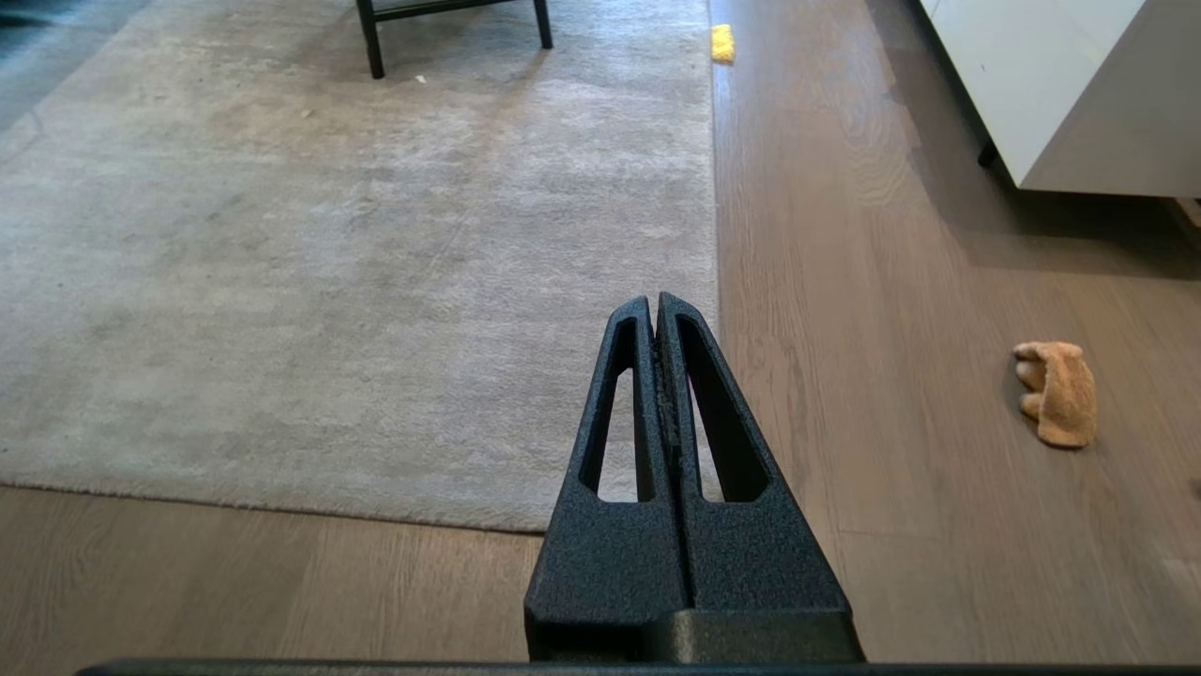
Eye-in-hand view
The Euclidean distance from the rug located at column 375, row 262 to the cloth located at column 1059, row 392 measures 101.8 cm.
From one end to the other, the cloth located at column 1059, row 392 is roughly 14.1 cm.
Measured from the camera, the farther of the cloth located at column 1059, row 392 and the rug located at column 375, row 262 is the rug.
